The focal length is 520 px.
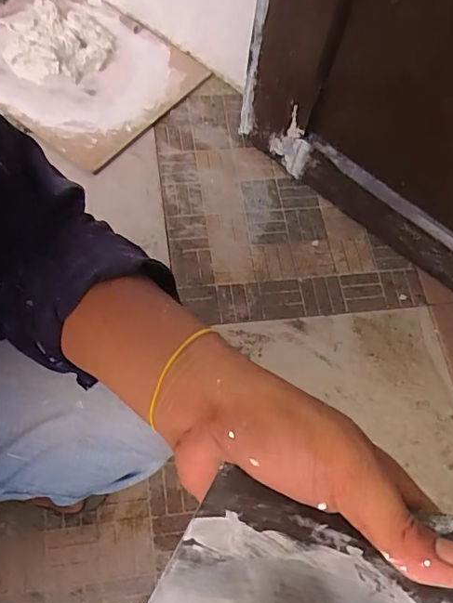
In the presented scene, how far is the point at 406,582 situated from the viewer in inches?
7.50

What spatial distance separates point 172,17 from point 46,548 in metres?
0.939

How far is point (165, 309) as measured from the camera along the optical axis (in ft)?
0.941

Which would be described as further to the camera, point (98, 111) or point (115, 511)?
point (98, 111)

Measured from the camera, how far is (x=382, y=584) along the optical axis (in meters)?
0.190

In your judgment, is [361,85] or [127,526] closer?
[127,526]

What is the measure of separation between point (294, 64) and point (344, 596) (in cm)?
70.7

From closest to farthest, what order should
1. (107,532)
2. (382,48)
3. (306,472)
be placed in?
(306,472) < (107,532) < (382,48)

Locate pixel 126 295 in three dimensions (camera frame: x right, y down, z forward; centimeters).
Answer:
(-5.7, -0.3, 29.5)

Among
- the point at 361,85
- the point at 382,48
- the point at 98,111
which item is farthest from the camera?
the point at 98,111

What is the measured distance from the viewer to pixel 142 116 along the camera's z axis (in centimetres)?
94.2

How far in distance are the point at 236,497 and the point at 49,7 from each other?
106.4 centimetres

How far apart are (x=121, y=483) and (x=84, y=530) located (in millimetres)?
310

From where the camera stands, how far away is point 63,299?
30.8 cm

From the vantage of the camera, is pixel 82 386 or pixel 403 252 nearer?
pixel 82 386

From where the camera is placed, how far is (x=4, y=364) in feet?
1.194

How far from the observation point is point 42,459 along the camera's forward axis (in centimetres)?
35.3

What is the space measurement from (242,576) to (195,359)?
99mm

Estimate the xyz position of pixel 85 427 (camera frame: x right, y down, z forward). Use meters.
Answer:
(-0.096, 0.086, 0.341)

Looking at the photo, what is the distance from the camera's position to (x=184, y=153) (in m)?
0.919

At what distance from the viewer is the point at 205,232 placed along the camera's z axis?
33.79 inches

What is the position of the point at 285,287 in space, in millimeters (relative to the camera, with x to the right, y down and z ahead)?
(91, -20, 819)

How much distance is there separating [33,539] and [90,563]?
78mm
